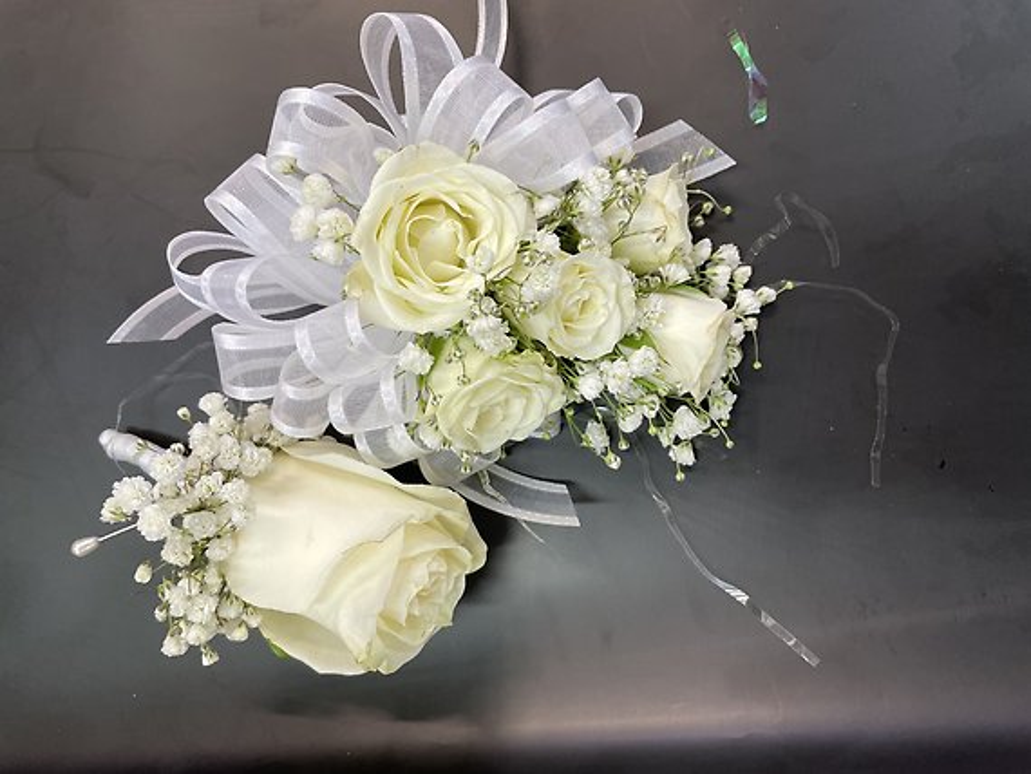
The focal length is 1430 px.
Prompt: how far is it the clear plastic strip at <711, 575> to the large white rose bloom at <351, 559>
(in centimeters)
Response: approximately 10.2 cm

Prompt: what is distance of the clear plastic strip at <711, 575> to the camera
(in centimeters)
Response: approximately 38.2 cm

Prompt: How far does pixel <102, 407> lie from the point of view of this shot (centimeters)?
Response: approximately 39.3 cm

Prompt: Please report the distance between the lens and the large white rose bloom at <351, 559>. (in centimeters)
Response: approximately 33.9 cm

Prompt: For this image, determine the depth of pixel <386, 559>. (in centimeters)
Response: approximately 33.7 cm

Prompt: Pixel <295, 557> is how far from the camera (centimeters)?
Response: approximately 33.9 cm

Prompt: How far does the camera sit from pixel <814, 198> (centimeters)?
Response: approximately 38.3 cm

